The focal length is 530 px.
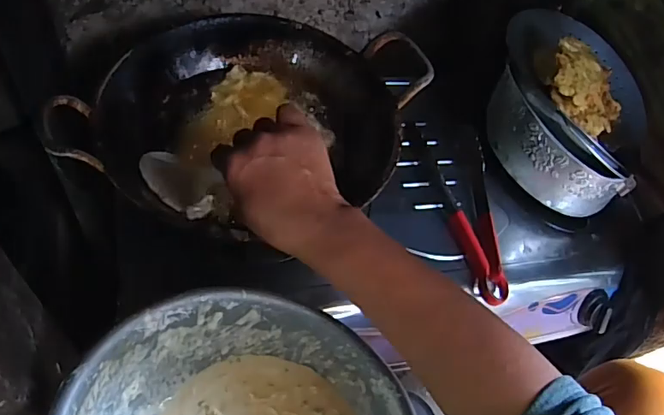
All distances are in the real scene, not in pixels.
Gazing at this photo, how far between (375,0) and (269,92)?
0.905ft

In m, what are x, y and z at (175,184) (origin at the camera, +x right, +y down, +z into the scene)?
(-0.142, -0.023, 0.474)

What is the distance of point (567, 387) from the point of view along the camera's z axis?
26.7 cm

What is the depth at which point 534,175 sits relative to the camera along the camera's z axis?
0.58 m

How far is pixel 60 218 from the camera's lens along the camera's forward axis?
598 mm

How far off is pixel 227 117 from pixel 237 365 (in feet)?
0.92

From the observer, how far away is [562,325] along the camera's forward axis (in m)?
0.61

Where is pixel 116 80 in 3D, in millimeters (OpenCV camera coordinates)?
(-200, -130, 476)

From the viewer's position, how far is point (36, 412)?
0.27m

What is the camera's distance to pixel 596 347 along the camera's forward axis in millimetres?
616

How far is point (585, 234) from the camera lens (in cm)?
63.3

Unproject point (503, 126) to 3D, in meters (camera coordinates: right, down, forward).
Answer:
(0.206, -0.099, 0.602)

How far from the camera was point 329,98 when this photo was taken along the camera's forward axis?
58.7 centimetres

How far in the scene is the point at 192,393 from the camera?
353 millimetres
